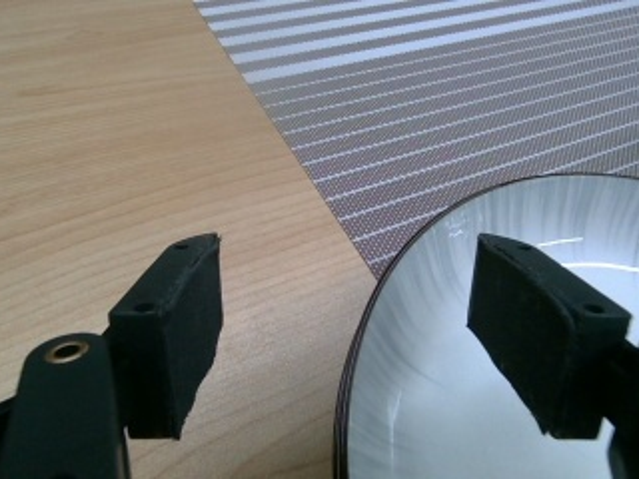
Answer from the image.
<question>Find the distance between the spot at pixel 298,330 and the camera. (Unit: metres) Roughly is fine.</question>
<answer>About 0.16 metres.</answer>
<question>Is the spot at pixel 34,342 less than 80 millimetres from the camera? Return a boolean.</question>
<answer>False</answer>
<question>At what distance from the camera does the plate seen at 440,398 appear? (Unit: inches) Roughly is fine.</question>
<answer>About 5 inches.</answer>
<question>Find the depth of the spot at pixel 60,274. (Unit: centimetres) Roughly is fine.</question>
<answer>About 16 centimetres.</answer>
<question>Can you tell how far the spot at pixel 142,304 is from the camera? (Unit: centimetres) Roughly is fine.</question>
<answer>About 7 centimetres.</answer>
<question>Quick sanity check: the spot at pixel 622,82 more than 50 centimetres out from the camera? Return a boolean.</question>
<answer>False</answer>
